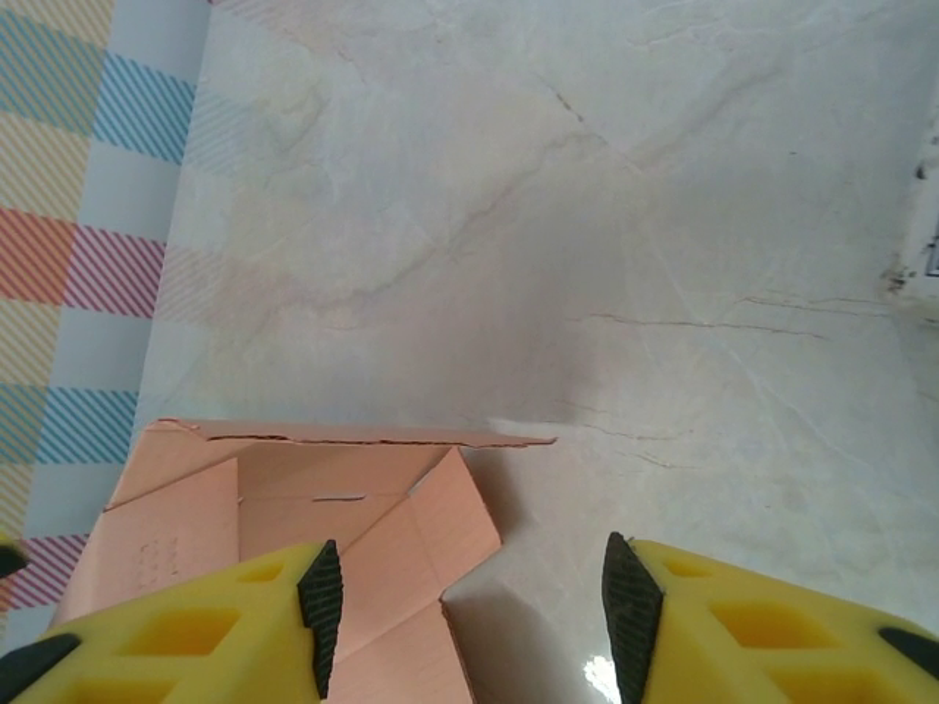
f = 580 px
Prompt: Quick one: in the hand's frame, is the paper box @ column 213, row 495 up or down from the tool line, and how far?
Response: You'd move 29 millimeters down.

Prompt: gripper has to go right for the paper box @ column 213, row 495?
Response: No

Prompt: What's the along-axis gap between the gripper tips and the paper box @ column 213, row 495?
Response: About 52 millimeters, forward only.

